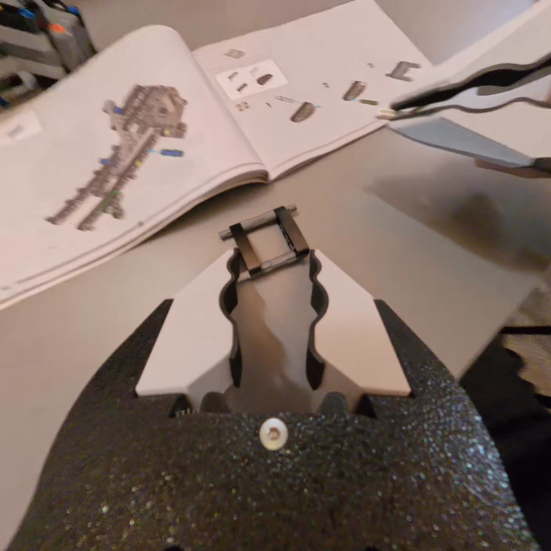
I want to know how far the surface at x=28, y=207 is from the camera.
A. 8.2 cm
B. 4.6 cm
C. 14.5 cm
C.
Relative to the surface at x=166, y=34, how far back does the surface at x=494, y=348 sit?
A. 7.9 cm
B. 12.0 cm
A.
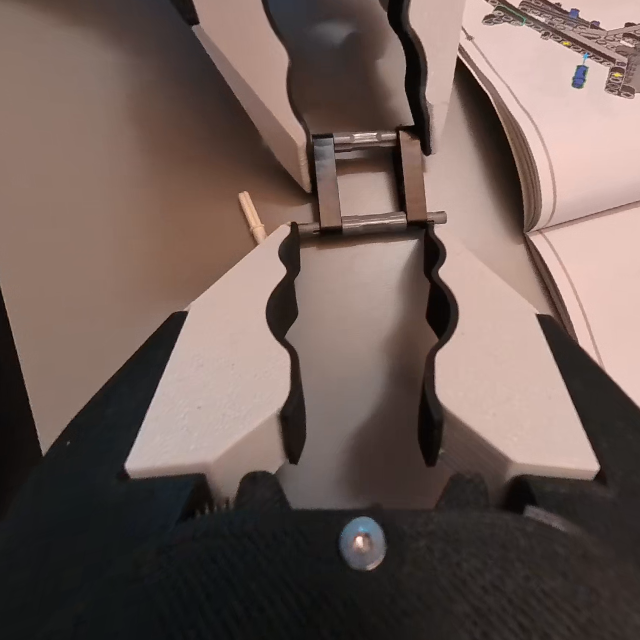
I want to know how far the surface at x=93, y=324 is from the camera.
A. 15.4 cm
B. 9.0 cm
A.
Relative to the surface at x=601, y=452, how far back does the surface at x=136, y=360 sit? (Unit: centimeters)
2.2 cm
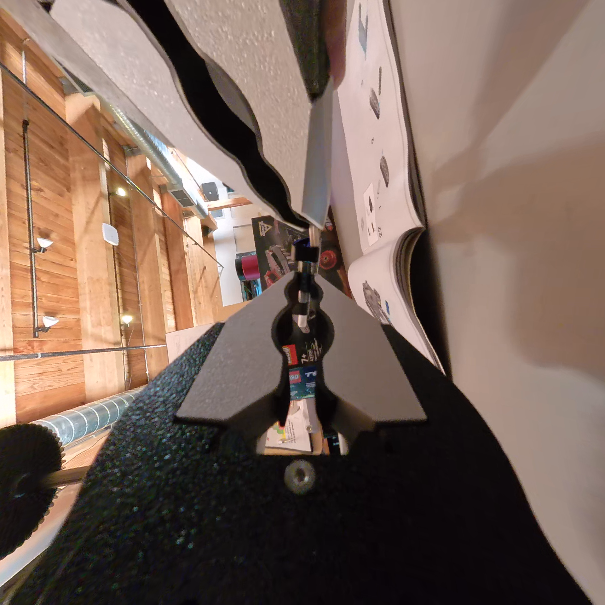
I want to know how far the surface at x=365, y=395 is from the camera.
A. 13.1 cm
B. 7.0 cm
B.
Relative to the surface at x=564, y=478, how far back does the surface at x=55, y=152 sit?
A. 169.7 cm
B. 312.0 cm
B.
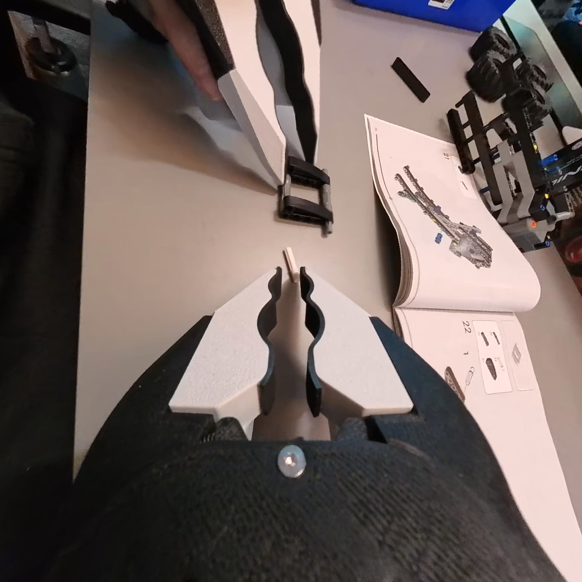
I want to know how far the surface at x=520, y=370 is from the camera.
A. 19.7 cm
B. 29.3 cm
A.
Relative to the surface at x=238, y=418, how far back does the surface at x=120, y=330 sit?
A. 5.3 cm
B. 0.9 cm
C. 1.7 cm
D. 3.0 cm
A.
